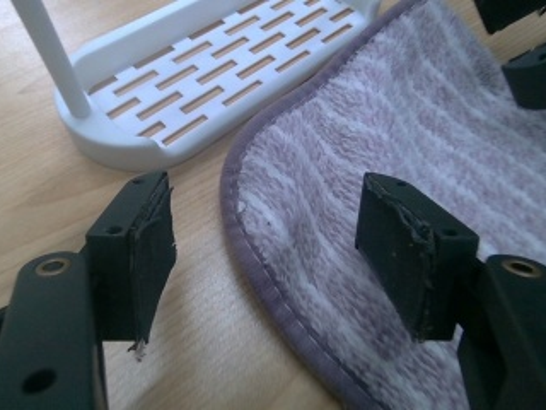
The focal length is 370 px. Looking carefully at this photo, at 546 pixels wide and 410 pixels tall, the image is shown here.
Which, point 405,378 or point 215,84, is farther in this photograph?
point 215,84

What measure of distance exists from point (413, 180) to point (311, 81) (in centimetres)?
5.5

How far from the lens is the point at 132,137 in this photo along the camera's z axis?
131 millimetres

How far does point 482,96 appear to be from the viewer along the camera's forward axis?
163mm

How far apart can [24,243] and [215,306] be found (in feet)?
0.23

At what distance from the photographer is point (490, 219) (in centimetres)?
13.9

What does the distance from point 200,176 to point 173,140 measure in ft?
0.07

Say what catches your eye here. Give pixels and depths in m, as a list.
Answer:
- bound hem (244, 255): 0.116 m

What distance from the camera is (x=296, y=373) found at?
112mm

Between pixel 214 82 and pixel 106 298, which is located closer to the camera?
pixel 106 298

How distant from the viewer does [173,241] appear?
0.362 feet

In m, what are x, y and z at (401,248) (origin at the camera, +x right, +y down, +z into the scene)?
(0.029, 0.010, 0.088)

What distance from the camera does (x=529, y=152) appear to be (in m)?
0.15

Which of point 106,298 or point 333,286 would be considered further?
point 333,286

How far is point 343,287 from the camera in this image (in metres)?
0.12

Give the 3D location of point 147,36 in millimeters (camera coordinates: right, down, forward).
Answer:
(-58, -77, 165)

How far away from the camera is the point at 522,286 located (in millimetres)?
69

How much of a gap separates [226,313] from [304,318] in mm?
25
